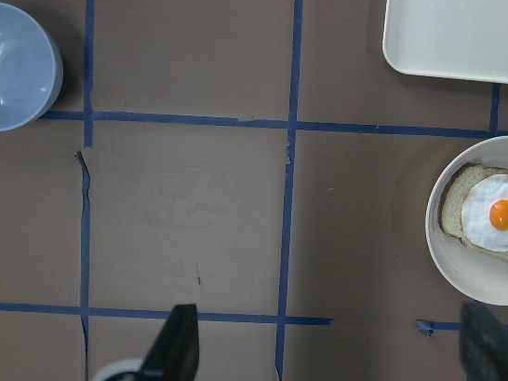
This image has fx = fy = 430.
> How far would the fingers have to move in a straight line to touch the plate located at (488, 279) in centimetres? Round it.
43
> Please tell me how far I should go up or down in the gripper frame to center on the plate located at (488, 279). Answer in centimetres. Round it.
down by 13
